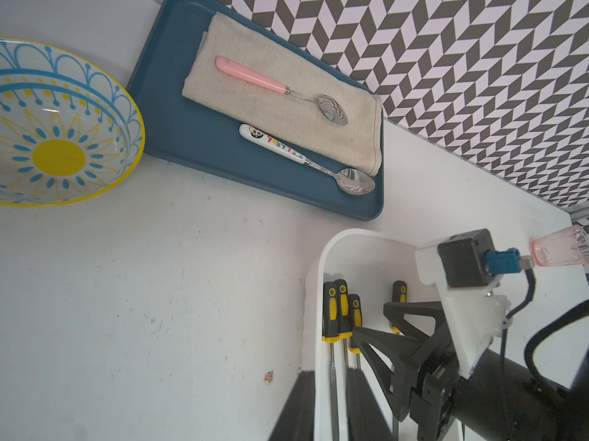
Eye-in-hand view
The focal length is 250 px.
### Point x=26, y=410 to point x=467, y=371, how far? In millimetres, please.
320 millimetres

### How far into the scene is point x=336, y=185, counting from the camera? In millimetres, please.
362 millimetres

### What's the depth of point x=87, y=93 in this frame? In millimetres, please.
253 millimetres

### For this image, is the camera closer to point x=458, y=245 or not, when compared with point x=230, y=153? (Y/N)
Y

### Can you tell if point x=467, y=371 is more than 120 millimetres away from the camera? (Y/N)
Y

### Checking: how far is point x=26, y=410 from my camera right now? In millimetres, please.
190 millimetres

